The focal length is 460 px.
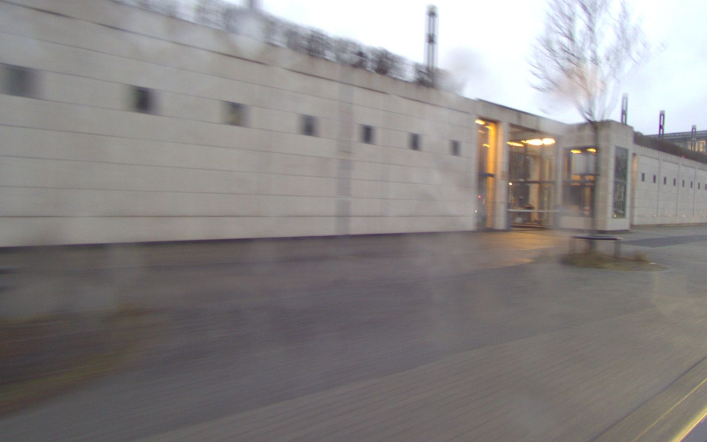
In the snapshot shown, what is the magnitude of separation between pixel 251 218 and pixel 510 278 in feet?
24.2

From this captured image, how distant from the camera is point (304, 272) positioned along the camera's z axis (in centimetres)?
842

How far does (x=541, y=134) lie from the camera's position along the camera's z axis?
25.4 m

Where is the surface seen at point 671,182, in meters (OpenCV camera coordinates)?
(25.09, -2.89, 35.70)

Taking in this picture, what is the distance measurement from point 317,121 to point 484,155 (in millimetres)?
9209

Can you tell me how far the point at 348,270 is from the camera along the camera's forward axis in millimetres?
8743

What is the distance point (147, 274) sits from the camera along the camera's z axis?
744 cm

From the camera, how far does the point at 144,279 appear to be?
282 inches

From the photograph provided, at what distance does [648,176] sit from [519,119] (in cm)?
1747

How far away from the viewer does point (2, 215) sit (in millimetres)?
9415

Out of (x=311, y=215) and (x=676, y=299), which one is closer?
(x=676, y=299)

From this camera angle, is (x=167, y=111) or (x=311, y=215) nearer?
(x=167, y=111)

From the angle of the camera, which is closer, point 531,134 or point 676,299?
point 676,299

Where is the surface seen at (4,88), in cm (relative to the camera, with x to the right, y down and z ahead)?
(-710, -258, 930)

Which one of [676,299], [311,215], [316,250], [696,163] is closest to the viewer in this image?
[676,299]

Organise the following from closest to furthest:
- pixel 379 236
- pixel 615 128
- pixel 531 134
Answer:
pixel 379 236 → pixel 615 128 → pixel 531 134

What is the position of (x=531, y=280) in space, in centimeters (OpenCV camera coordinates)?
(328, 106, 842)

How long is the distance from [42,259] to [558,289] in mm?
9248

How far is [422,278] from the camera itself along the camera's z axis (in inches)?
324

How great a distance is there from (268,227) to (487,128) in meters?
11.7

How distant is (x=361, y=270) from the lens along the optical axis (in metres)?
8.75

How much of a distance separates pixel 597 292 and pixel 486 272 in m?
2.09

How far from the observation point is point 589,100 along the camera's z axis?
1154 centimetres
